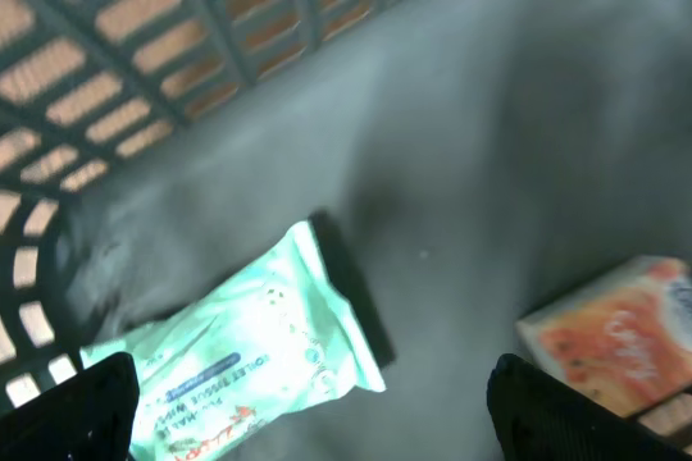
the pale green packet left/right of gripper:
left
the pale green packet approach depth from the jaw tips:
7 cm
